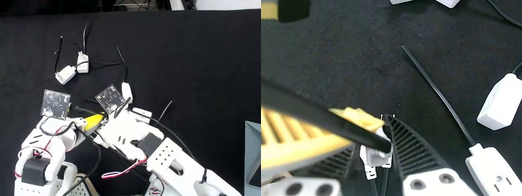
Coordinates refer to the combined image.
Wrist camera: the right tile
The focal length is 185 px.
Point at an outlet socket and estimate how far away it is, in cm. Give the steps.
Location: (493, 173)
Opposite edges: (477, 184), (507, 163)
Apparent span = √((507 − 477)² + (184 − 163)²) = 37 px
Actual span ≈ 3.2 cm
Distance from the camera = focal length × actual span ÷ apparent span = 185 × 3.2 ÷ 37 = 16.0 cm
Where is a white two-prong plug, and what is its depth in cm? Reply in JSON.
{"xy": [370, 171], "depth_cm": 18.4}
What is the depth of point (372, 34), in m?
0.234
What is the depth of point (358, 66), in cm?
22.3
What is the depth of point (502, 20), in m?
0.220
